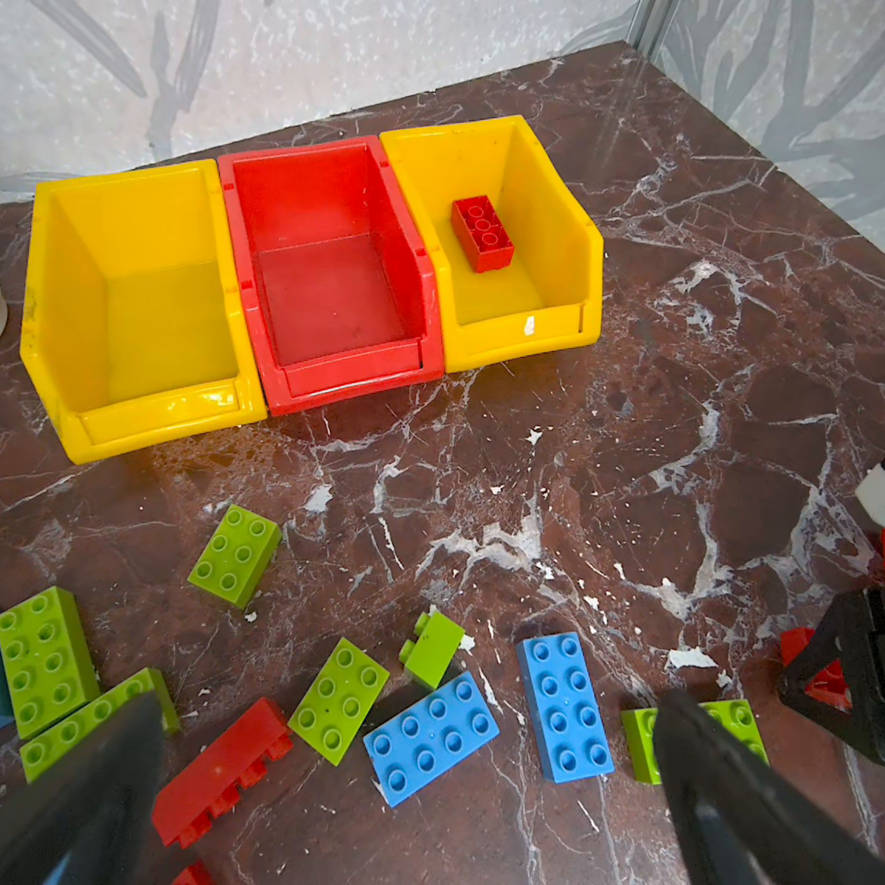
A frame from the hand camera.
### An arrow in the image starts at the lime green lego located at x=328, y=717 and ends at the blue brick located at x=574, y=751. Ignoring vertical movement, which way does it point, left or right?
Right.

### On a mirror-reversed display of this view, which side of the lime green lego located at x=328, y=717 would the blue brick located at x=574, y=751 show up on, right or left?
Left.

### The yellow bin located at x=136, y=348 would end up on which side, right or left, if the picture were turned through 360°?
Left.

